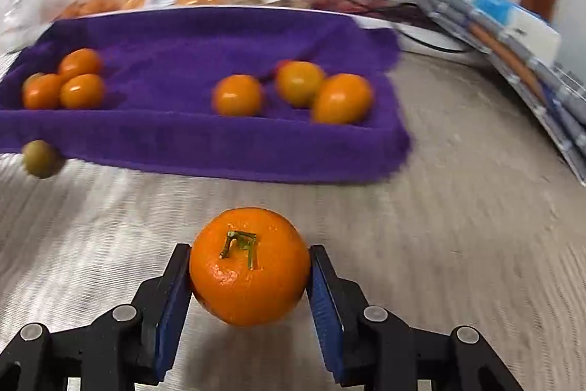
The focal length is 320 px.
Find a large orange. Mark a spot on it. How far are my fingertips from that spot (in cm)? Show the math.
Where the fingertips would meet: pixel (252, 259), depth ~ 12.9 cm
Large orange: pixel (250, 257), depth ~ 9.4 cm
Forward = object depth - fingertip depth = 9.4 - 12.9 = -3.5 cm
Right of the fingertips ~ -0.1 cm
Down from the fingertips ~ -1.1 cm
Distance = sqrt(forward**2 + right**2 + down**2) = sqrt((-3.5)**2 + (-0.1)**2 + (-1.1)**2) = 3.7 cm
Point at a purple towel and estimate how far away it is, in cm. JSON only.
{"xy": [167, 58], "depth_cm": 29.5}
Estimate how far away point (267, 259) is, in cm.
9.4
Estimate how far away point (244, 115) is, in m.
0.20
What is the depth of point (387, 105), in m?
0.18
